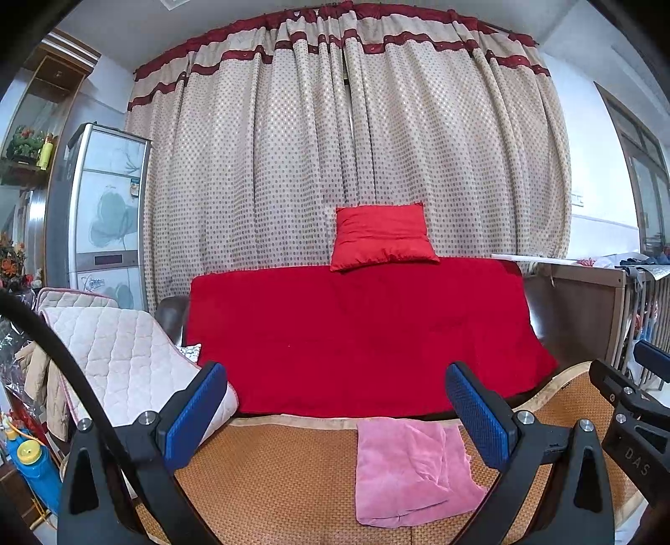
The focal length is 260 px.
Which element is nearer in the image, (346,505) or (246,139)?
(346,505)

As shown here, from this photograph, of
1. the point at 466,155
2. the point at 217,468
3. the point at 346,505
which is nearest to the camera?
the point at 346,505

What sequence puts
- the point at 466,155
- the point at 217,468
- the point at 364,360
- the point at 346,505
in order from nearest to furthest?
the point at 346,505, the point at 217,468, the point at 364,360, the point at 466,155

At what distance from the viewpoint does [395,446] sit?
469mm

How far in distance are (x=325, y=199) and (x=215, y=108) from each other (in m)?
0.870

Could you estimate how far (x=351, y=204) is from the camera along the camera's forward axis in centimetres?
123.2

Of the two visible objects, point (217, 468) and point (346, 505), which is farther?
point (217, 468)

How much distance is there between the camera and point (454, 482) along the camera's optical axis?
1.219ft

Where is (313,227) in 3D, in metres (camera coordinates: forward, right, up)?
(1.179, -0.101, 0.286)

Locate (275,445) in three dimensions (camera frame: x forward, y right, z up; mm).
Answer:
(594, -160, -423)

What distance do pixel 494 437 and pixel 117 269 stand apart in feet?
5.048

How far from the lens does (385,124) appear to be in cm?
114.8

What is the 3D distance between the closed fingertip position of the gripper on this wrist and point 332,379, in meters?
0.737

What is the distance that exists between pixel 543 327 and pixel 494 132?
99.0 centimetres

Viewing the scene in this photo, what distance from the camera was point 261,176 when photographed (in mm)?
1161

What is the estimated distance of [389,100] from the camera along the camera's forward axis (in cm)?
110.3

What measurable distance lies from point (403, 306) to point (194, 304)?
2.909 ft

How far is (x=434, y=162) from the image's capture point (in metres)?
1.117

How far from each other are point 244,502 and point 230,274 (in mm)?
904

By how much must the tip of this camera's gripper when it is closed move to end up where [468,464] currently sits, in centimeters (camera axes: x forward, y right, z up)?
(26.5, 28.2, -33.6)

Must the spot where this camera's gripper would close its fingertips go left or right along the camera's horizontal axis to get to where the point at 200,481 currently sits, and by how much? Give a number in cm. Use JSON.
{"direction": "left", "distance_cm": 31.7}

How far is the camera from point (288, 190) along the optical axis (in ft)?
3.846

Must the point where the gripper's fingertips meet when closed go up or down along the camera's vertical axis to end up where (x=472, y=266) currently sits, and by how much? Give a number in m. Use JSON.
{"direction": "up", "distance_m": 0.121}

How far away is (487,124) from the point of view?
962 millimetres

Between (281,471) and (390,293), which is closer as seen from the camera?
(281,471)

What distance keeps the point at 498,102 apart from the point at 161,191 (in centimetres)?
196.2

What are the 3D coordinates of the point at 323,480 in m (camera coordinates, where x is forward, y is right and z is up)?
(0.471, -0.026, -0.436)
